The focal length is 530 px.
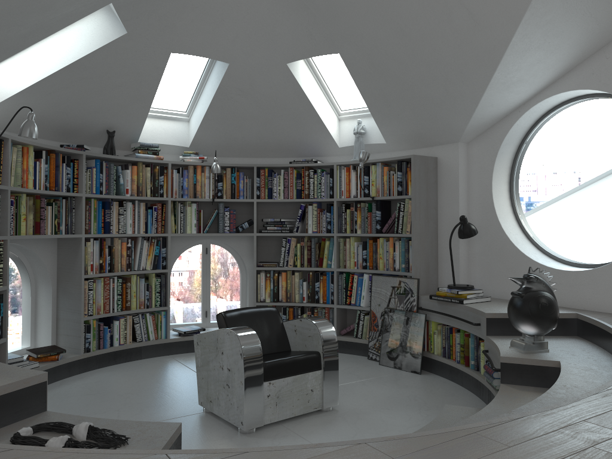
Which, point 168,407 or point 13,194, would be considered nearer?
point 168,407

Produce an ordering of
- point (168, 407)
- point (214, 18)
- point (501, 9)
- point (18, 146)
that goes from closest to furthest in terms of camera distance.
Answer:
point (501, 9) → point (168, 407) → point (18, 146) → point (214, 18)

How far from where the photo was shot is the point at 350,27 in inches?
174

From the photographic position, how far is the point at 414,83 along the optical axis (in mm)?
4662

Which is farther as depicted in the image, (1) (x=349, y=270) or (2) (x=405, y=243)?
(1) (x=349, y=270)

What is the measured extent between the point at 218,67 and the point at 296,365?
3091 millimetres

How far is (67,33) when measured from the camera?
4.21m

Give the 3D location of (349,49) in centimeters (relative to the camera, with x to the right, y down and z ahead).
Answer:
(39, -145, 468)

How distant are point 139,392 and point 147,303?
1.30 metres

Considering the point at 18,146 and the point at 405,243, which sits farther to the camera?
the point at 405,243

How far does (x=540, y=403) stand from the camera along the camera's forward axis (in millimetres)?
2490

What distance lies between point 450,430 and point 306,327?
2346 mm

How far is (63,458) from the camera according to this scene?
1.50 m

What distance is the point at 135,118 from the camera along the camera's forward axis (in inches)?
209

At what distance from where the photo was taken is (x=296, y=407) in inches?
145

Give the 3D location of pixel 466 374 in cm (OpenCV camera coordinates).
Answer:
(134, 134, 441)

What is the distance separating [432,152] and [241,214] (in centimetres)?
228

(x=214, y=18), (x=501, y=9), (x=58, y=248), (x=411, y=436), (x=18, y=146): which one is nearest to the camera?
(x=411, y=436)

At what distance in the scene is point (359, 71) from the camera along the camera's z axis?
4.88 metres

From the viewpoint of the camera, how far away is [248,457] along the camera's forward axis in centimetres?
150

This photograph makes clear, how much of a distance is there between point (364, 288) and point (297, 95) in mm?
2125

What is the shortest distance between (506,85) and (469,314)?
1.90m

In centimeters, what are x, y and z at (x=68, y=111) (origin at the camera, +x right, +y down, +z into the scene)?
(-214, -92, 478)
